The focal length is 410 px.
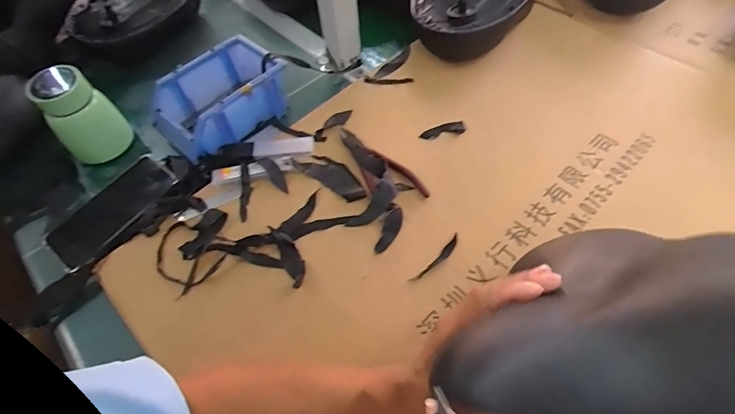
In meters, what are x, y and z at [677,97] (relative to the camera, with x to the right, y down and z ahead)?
(0.439, -0.155, 0.586)

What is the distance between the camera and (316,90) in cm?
67.5

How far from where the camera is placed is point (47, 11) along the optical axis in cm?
69.9

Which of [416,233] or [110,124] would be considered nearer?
[416,233]

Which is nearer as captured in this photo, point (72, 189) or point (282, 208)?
point (282, 208)

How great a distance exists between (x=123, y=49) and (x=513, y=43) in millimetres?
652

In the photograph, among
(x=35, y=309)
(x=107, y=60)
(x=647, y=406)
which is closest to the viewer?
(x=647, y=406)

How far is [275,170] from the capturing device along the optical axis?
54.5cm

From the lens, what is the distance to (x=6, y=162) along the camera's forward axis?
57.7cm

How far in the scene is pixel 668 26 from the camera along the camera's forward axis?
683mm

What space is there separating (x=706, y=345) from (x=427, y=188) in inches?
12.48

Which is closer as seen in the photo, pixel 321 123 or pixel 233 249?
pixel 233 249

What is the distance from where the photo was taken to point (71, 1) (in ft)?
2.35

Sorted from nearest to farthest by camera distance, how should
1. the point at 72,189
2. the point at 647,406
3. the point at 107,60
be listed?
the point at 647,406
the point at 72,189
the point at 107,60

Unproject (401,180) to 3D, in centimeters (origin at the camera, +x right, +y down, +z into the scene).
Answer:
(4.3, -3.4, 52.5)

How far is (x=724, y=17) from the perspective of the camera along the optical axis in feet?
2.22

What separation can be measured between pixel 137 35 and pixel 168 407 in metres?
0.65

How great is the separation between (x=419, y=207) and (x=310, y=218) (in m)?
0.13

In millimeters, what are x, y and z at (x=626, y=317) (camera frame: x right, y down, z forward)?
(156, 66, 249)

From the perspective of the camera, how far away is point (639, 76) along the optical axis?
0.61 meters

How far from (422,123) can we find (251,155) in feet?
0.78

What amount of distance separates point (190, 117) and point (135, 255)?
0.768 feet

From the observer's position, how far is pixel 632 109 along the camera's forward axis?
578mm
